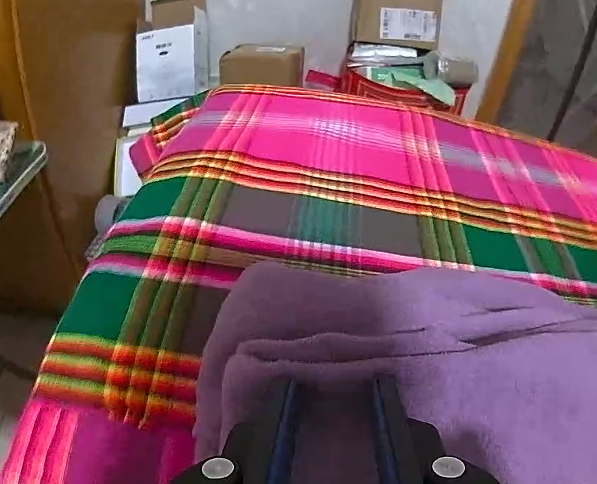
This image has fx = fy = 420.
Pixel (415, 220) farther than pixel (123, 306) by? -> Just about 7.8 centimetres.
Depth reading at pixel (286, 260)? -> Somewhere near 23.2 centimetres.
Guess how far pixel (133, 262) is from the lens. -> Its depth is about 22.2 centimetres.
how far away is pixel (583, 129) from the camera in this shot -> Its depth is about 137.4 centimetres.
